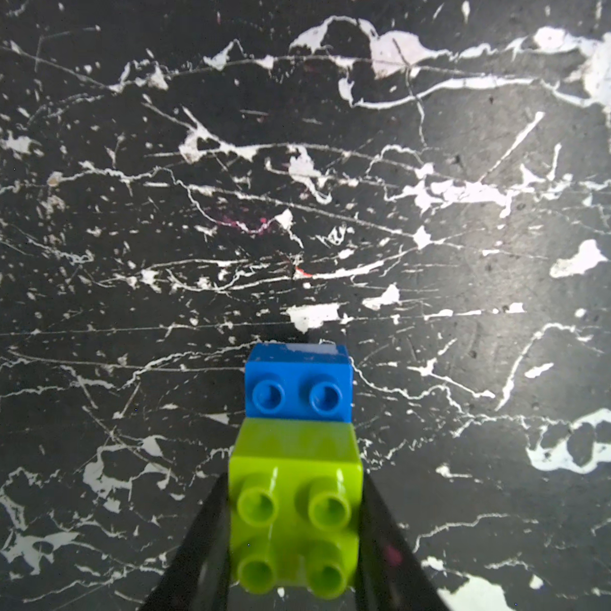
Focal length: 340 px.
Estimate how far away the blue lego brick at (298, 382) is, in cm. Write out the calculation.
Actual size: about 3.1 cm
Opposite edges: (244, 381), (351, 383)
Size in the image = sqrt((351 - 244)^2 + (383 - 381)^2) = 107 px
Depth = focal length * actual size / size in the image = 340 * 3.1 / 107 = 9.9 cm
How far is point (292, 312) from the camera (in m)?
0.135
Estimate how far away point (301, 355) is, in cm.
10.5
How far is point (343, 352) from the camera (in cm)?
10.9
